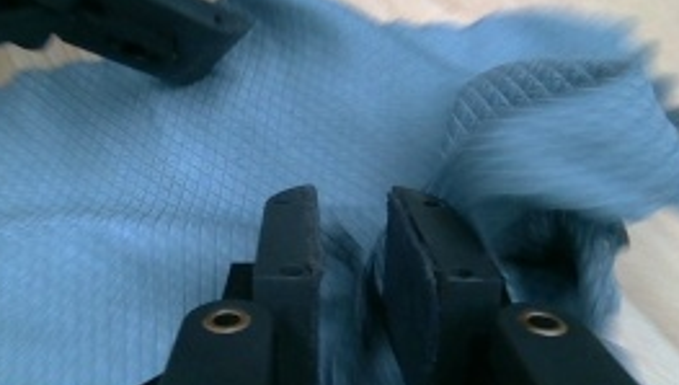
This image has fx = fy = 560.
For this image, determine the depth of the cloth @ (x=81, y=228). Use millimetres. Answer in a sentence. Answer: Its depth is about 111 millimetres.
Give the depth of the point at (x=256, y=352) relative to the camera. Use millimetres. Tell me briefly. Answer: Depth: 66 millimetres.
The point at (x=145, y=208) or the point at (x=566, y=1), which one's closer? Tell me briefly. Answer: The point at (x=145, y=208), I think.
